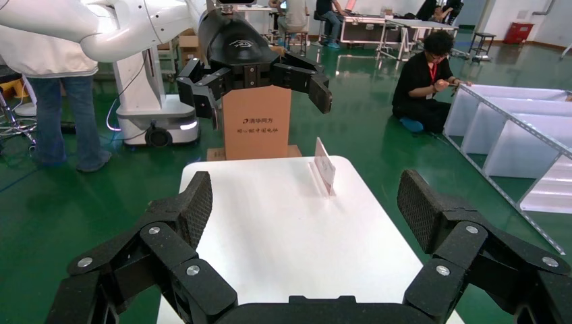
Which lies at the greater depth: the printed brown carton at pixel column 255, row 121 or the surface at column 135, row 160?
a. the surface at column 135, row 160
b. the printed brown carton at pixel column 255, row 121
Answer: a.
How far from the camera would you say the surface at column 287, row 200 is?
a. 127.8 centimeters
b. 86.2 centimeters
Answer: b.
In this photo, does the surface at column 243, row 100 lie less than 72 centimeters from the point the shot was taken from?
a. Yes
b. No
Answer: b.
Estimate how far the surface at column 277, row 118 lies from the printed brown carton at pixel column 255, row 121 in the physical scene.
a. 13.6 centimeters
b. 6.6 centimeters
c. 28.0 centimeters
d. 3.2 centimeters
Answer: a.
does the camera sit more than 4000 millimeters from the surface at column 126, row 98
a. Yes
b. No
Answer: b.
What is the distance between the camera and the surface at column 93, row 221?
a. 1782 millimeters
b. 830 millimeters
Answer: a.
